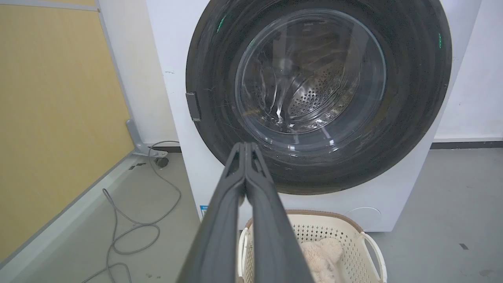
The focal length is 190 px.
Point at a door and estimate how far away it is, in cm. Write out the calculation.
Location: (413, 118)
Endpoints: (186, 97), (443, 97)
Span in pixels = 443 - 186 = 257 px
Physical span ≈ 48.7 cm
Depth = focal length · physical span / span in pixels = 190 · 48.7 / 257 = 36.0 cm
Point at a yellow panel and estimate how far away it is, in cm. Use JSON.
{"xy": [51, 118], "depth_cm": 64.5}
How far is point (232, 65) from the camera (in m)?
0.393
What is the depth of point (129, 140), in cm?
103.5
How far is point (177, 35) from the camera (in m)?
0.371
